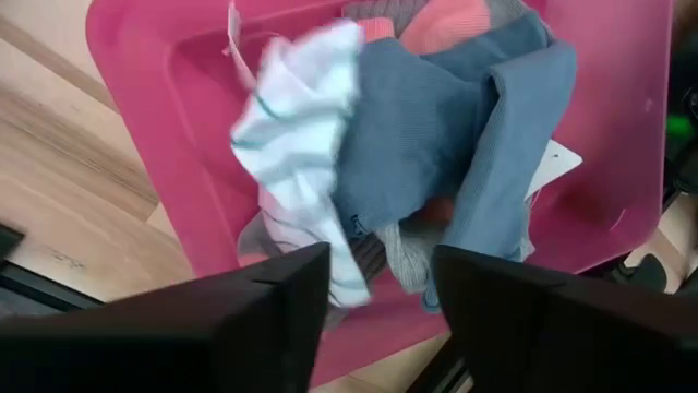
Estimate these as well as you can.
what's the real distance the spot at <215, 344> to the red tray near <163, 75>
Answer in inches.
approximately 7 in

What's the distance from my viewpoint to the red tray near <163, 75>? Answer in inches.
approximately 7 in

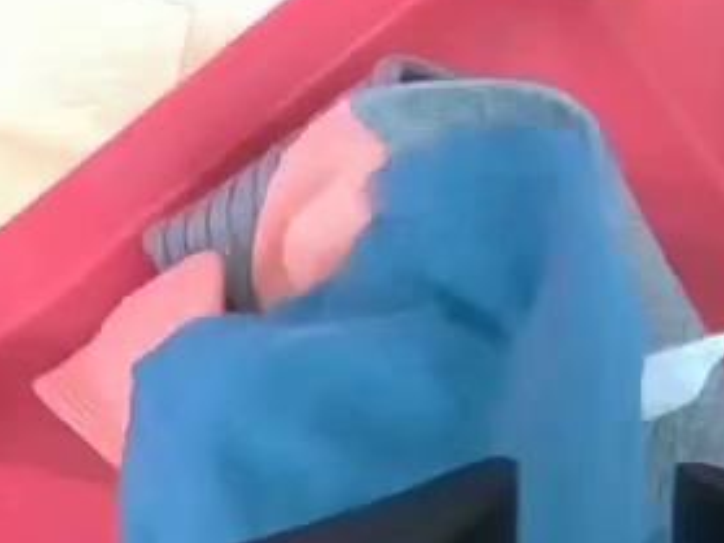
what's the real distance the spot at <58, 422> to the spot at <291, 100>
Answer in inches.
approximately 4 in

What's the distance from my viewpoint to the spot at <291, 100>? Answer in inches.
approximately 9 in

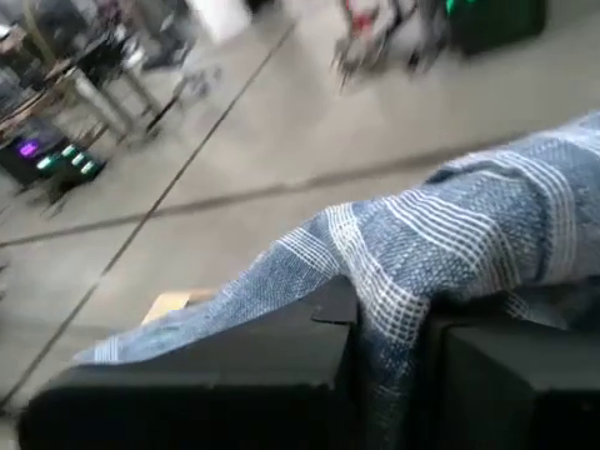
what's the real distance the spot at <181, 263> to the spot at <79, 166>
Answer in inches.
approximately 87 in

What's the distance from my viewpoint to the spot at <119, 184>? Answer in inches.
approximately 140 in

